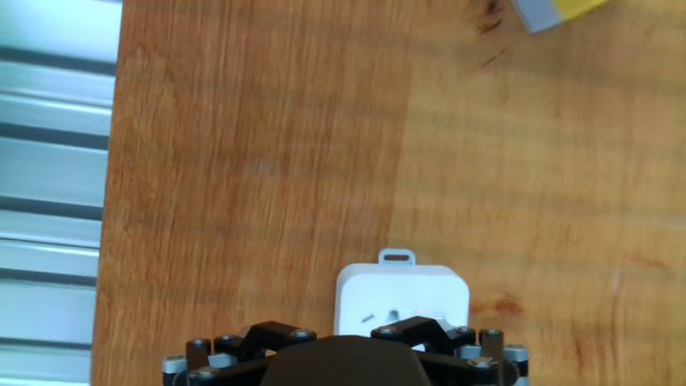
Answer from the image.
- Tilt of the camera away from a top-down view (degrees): 9
